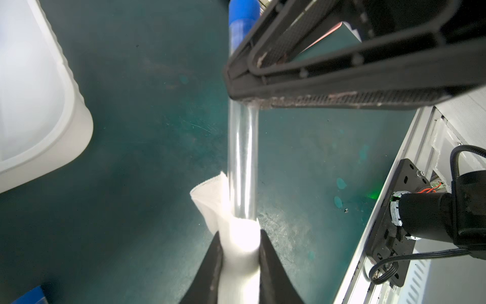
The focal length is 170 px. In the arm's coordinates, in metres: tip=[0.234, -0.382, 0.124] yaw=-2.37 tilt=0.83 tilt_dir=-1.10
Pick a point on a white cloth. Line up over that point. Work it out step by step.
White cloth: at (238, 289)
Where the gripper would land: (240, 243)
Gap right in the picture ≈ -0.003 m
Gap up in the picture ≈ -0.016 m
Picture right, in the arm's axes = (cos(yaw), sin(yaw)) = (cos(-2.37), sin(-2.37)) = (-0.717, -0.697)
Picture up, in the arm's axes = (-sin(yaw), cos(yaw)) = (0.697, -0.717)
Move = gap right × picture right + gap up × picture up = -0.003 × (-0.717, -0.697) + (-0.016) × (0.697, -0.717) = (-0.009, 0.014) m
Goal = tip + move = (0.234, -0.382) + (-0.009, 0.014) = (0.225, -0.368) m
Length of the move = √((-0.009)² + 0.014²) = 0.017 m
Already lined up (within 0.02 m)? 0.017 < 0.02, so yes
